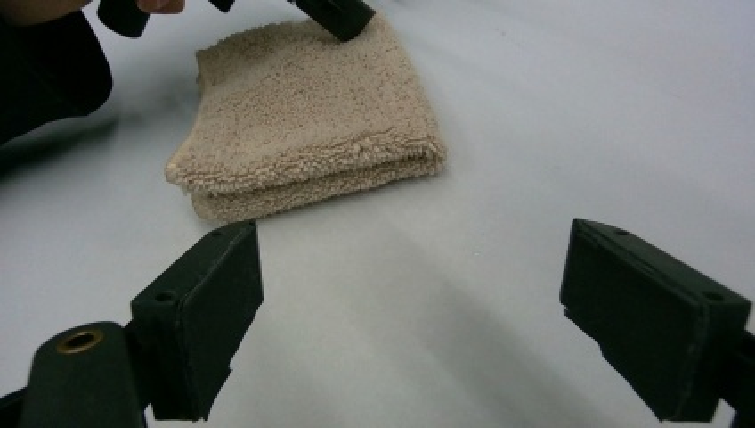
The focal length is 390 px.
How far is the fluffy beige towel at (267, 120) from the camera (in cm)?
19.5
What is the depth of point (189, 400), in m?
0.068
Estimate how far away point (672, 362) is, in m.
0.066
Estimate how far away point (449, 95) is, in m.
0.220
